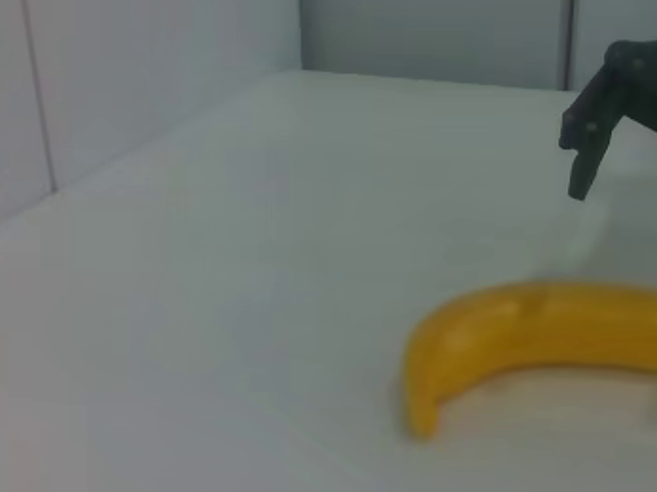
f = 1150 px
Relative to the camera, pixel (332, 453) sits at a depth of 477 mm.
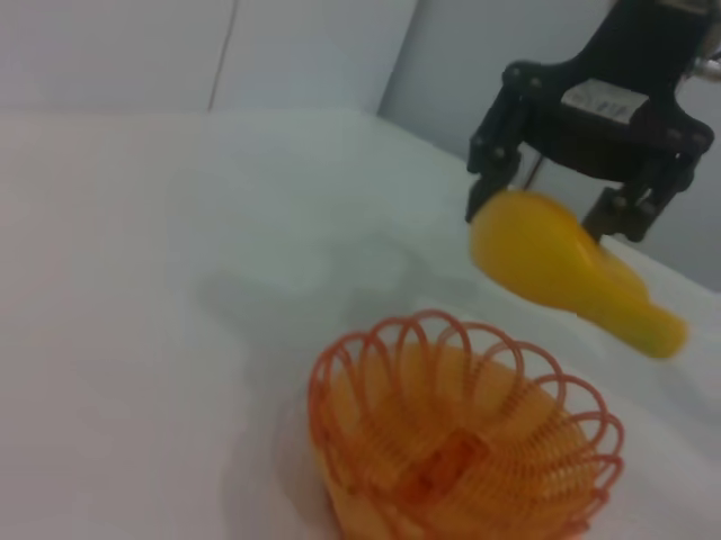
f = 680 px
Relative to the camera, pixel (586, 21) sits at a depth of 861 mm.
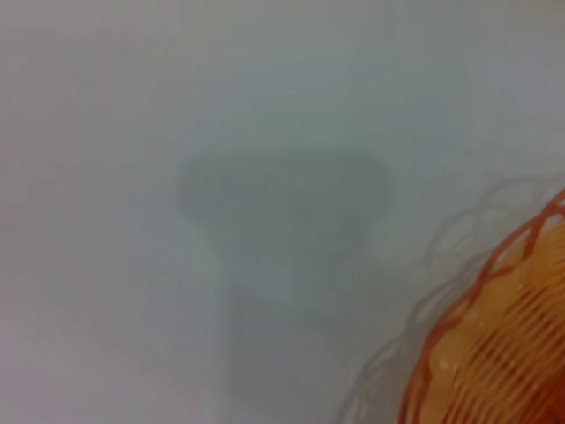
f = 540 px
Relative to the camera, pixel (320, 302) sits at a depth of 261 mm.
